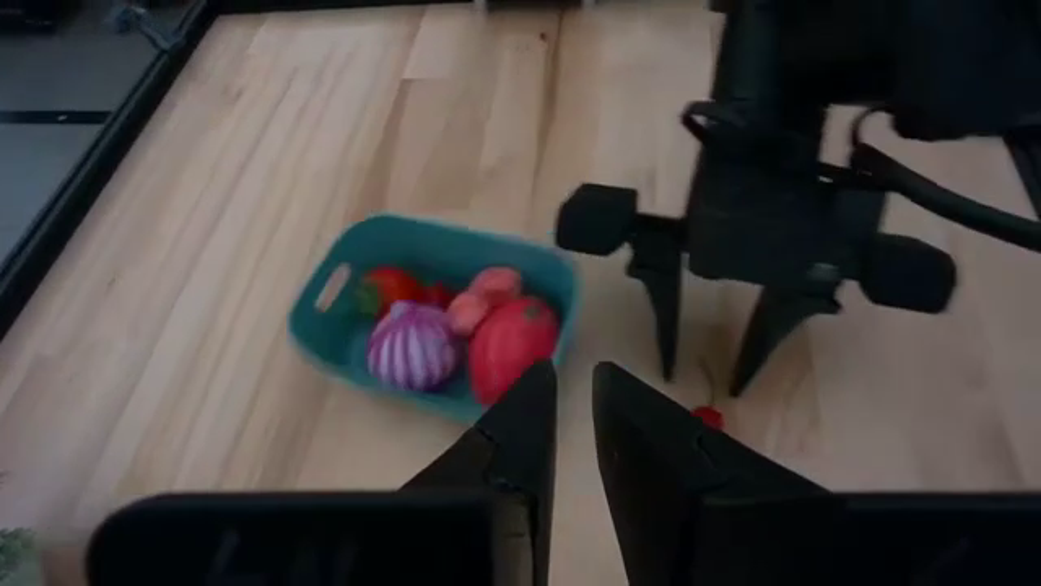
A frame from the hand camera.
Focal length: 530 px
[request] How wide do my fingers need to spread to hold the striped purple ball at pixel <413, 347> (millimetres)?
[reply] 52 mm
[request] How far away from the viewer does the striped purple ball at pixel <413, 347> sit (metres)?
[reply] Depth: 0.303 m.
